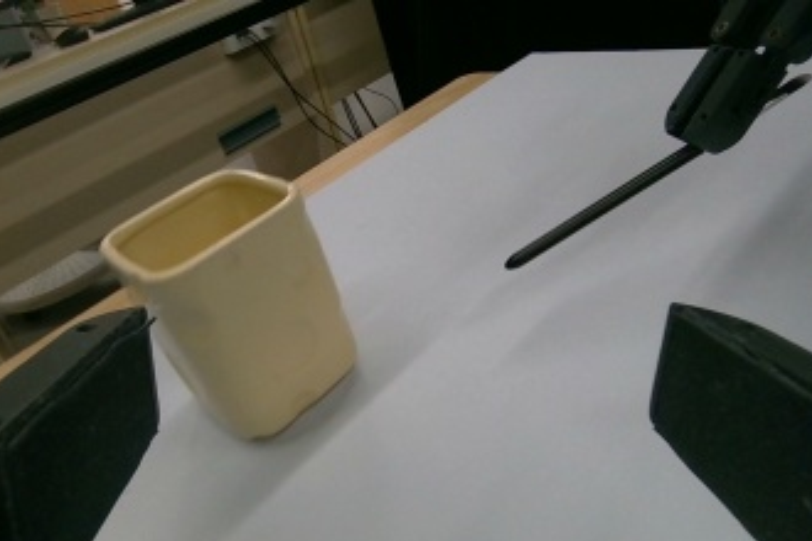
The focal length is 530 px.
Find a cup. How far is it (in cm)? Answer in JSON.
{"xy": [215, 256], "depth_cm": 21.1}
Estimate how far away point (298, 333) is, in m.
0.25
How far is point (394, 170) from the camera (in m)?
0.49
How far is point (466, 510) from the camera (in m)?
0.21
